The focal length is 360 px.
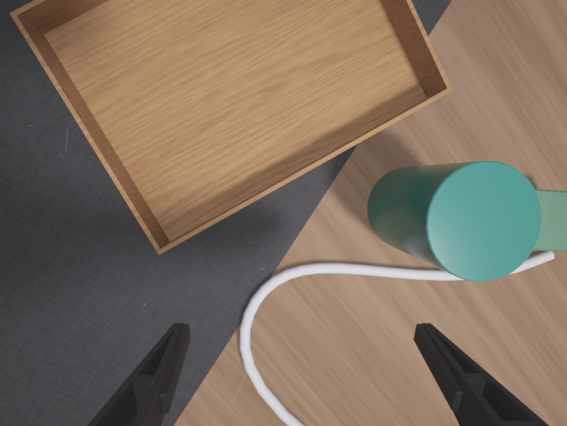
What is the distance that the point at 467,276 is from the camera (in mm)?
152

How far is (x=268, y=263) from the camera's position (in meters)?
0.220

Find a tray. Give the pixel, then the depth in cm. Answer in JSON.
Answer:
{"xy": [227, 92], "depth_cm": 20.6}

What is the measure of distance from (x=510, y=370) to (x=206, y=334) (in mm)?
205

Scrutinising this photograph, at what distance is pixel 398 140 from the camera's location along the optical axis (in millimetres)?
222

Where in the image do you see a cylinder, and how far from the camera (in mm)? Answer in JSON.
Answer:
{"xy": [458, 217], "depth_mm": 149}

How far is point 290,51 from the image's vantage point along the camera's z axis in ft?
0.679

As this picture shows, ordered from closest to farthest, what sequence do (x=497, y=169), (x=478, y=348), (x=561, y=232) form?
(x=497, y=169) < (x=561, y=232) < (x=478, y=348)

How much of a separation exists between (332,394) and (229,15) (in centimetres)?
23.9

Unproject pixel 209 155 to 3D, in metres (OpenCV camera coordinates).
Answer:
(-0.043, -0.033, 0.208)

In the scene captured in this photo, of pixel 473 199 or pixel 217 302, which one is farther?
pixel 217 302

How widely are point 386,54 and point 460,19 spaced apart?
0.173 ft

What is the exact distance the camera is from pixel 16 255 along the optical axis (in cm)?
20.6

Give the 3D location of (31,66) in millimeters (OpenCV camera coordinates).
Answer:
(-139, -80, 198)

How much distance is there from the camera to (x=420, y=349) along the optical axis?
11.8 centimetres

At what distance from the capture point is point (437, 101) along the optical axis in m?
0.222

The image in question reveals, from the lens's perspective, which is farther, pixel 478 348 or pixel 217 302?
pixel 478 348

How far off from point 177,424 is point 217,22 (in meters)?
0.241

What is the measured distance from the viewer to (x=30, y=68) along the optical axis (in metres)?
0.198
